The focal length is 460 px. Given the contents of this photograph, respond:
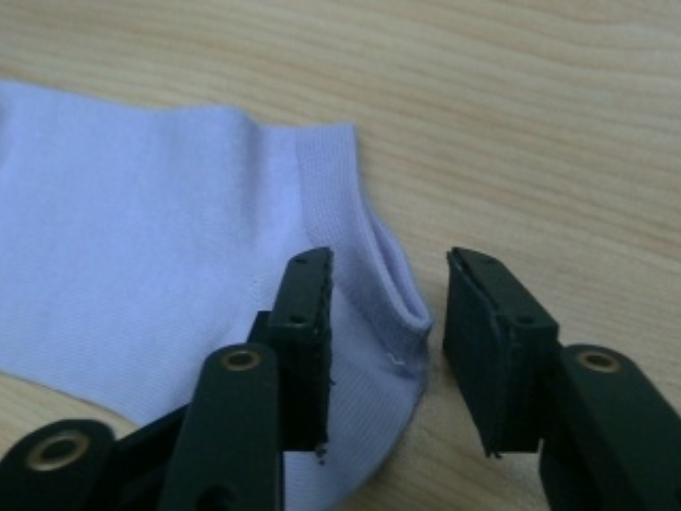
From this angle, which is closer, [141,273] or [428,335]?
[428,335]

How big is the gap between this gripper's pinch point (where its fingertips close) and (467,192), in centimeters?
3.5

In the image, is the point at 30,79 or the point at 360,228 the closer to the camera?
the point at 360,228

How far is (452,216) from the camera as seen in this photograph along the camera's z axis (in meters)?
0.12

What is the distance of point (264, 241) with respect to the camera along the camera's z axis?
10.3 centimetres

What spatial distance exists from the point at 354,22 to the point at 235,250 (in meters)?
0.09

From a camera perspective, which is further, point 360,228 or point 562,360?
point 360,228

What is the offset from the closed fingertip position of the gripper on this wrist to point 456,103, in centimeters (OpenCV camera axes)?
(2.3, -5.1, 2.3)

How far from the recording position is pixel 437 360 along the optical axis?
9.1cm

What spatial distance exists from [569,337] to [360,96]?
0.09m

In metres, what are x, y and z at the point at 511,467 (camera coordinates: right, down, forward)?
(0.037, 0.045, 0.098)

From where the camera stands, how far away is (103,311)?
11.7 cm

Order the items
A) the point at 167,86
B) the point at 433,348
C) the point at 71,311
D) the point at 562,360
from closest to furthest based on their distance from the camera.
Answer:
the point at 562,360 < the point at 433,348 < the point at 71,311 < the point at 167,86

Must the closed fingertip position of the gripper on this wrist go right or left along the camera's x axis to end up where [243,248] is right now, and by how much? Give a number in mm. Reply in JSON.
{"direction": "left", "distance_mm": 32}

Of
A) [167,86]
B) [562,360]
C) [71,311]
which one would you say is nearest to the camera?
[562,360]

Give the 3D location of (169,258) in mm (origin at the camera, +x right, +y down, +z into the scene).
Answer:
(-45, 1, 122)

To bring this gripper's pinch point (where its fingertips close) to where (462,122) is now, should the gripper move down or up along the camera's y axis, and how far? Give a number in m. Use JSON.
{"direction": "up", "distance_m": 0.045}

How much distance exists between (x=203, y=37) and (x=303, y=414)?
133mm

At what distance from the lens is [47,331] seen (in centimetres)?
11.7

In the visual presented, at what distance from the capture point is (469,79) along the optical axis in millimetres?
138

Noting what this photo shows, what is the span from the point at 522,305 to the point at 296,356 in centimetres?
3.6

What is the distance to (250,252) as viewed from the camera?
10.2cm

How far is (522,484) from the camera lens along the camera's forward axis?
3.79 inches

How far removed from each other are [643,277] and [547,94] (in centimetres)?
5.9

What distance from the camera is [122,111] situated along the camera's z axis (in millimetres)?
143

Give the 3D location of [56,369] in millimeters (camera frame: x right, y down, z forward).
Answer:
(-69, 28, 113)

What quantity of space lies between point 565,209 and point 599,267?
17mm
